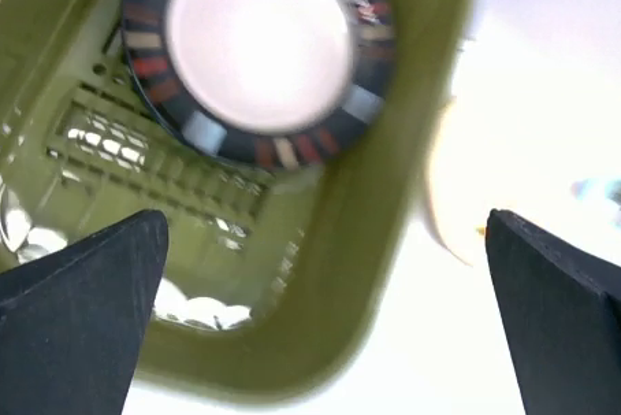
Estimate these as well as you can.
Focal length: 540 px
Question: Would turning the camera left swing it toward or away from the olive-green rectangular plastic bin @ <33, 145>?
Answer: Toward

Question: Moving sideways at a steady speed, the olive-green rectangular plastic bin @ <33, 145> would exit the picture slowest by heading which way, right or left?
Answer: Right

